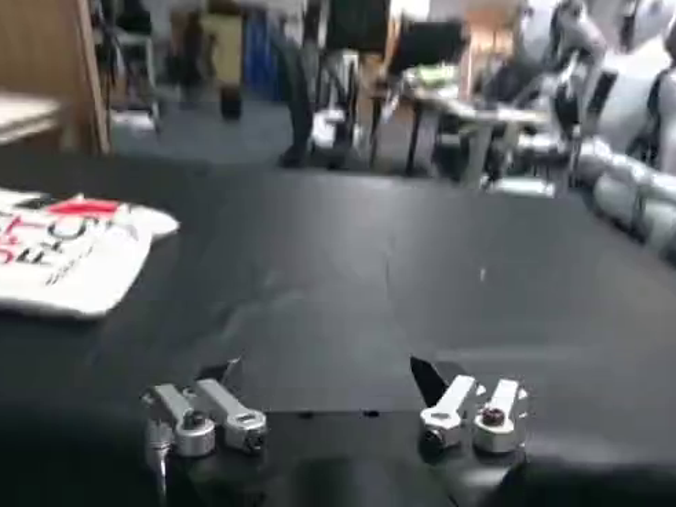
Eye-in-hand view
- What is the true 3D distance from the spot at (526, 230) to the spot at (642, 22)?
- roughly 63 inches
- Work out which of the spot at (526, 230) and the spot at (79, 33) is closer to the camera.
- the spot at (526, 230)
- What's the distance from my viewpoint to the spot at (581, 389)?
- roughly 14 inches
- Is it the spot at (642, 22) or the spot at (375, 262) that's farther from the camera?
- the spot at (642, 22)
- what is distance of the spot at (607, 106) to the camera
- roughly 69 inches
